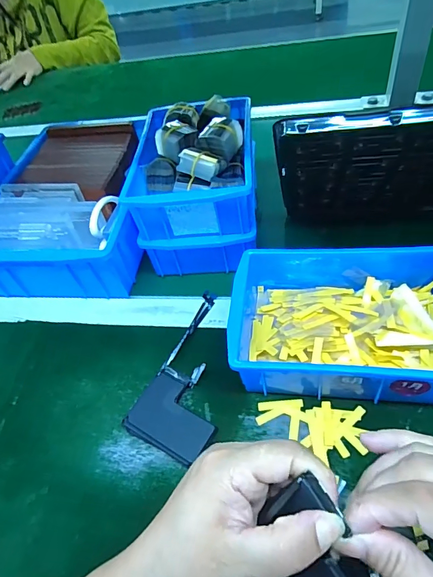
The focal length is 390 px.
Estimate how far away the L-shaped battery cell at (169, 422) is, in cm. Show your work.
Endpoints: (139, 397), (207, 445)
Actual size ≈ 7.5 cm
Size in pixels = √((207 − 139)² + (445 − 397)²) = 83 px
Depth = focal length × actual size / size in pixels = 390 × 7.5 / 83 = 35.2 cm
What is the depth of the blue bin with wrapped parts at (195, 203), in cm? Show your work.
Endpoints: (166, 106), (166, 240)
Actual size ≈ 15.5 cm
Size in pixels = 240 − 106 = 134 px
Depth = focal length × actual size / size in pixels = 390 × 15.5 / 134 = 45.1 cm
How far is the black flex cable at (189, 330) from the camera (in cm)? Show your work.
Endpoints: (209, 293), (163, 371)
Actual size ≈ 9.5 cm
Size in pixels = √((209 − 163)² + (371 − 293)²) = 91 px
Depth = focal length × actual size / size in pixels = 390 × 9.5 / 91 = 40.7 cm
